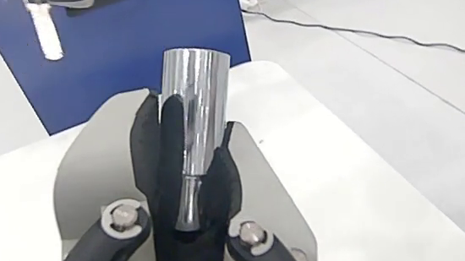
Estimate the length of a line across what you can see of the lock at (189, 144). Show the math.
True size ~ 5.4 cm
Edge pixels: (183, 229), (197, 48)
Size in the image = sqrt((197 - 183)**2 + (229 - 48)**2) = 182 px
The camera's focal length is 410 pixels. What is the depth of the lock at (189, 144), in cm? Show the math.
Depth = focal length * true size / size in the image = 410 * 5.4 / 182 = 12.2 cm
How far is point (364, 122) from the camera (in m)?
1.388
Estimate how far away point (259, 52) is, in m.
1.973
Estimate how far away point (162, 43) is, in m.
0.684
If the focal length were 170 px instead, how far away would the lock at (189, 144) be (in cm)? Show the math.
Depth = focal length * true size / size in the image = 170 * 5.4 / 182 = 5.0 cm
